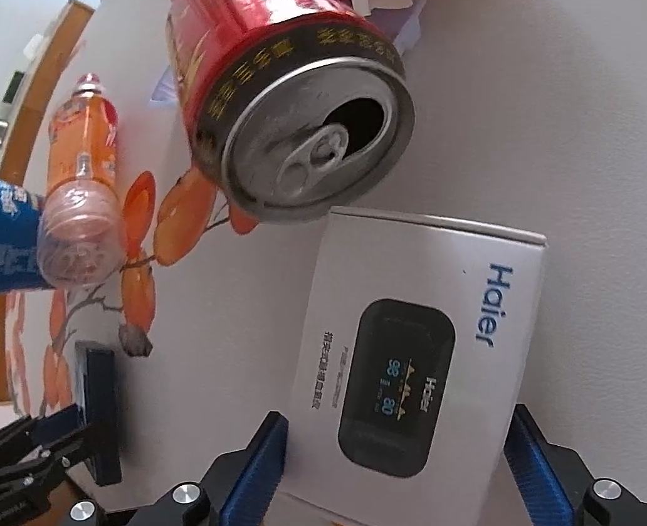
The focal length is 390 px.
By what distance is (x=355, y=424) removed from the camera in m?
0.109

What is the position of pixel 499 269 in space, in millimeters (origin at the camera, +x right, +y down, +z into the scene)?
(49, 1, 100)

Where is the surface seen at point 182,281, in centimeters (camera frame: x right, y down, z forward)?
(-9.1, 0.9, 23.5)

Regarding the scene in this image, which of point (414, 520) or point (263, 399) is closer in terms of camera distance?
point (414, 520)

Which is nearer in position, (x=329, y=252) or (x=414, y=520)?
(x=414, y=520)

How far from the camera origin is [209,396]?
0.212 m

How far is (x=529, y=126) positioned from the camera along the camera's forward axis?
0.144 m

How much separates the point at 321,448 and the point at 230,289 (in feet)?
0.398

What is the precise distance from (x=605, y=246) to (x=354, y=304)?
0.100 metres

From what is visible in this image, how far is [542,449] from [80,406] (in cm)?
28.5

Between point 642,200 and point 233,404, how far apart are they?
22.4cm

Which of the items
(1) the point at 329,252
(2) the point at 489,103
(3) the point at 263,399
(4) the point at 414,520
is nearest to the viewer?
(4) the point at 414,520

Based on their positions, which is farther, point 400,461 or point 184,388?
point 184,388

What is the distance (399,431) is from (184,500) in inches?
2.50

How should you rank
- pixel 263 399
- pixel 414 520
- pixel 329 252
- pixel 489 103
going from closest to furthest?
pixel 414 520, pixel 329 252, pixel 489 103, pixel 263 399

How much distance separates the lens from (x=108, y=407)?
0.234 meters

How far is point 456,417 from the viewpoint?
0.315ft

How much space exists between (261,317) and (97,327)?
181mm

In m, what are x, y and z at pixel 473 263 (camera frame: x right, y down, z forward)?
(0.042, -0.001, 0.104)

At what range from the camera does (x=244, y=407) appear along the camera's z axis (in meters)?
0.198

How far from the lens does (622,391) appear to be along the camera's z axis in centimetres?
10.7

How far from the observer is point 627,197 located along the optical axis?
11.8cm

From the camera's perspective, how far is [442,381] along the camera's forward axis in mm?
100
